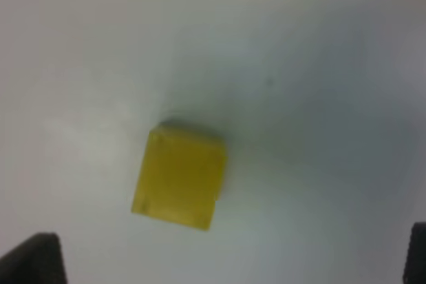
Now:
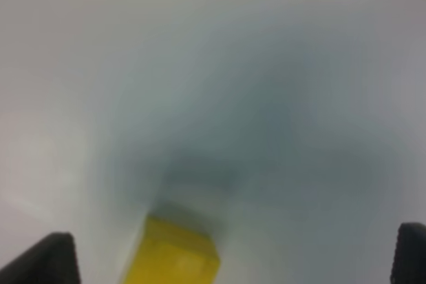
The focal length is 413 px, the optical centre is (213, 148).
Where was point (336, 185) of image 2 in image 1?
[348, 86]
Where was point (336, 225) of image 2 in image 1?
[352, 128]
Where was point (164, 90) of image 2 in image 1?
[161, 8]
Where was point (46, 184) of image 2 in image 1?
[63, 112]
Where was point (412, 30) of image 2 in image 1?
out of view
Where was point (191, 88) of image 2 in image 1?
[188, 2]
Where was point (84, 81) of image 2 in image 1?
[83, 8]
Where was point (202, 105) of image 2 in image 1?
[200, 18]
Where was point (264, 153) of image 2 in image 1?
[269, 61]
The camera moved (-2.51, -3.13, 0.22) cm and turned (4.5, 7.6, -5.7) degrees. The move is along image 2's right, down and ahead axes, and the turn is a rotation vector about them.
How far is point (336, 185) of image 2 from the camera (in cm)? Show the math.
Same point in image 1: (348, 86)
Lens distortion: small
Without the rotation = (348, 86) rotated by (-4.5, -7.6, 5.7) degrees = (292, 131)
Shift in y = 131 - 185 = -54 px
Pixels from centre = 131 - 148 = -17 px
Depth = (focal length * move down - pixels from centre * move ahead) / shift = (413 * (-3.13) - (-17) * 0.22) / (-54) = (-1292.69 - (-3.74)) / (-54) = -1288.95 / (-54) = 23.9 cm
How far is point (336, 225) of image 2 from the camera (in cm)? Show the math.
Same point in image 1: (352, 128)
Lens distortion: small
Without the rotation = (352, 128) rotated by (-4.5, -7.6, 5.7) degrees = (293, 171)
Shift in y = 171 - 225 = -54 px
Pixels from centre = 171 - 148 = 23 px
Depth = (focal length * move down - pixels from centre * move ahead) / shift = (413 * (-3.13) - 23 * 0.22) / (-54) = (-1292.69 - 5.06) / (-54) = -1297.75 / (-54) = 24.0 cm
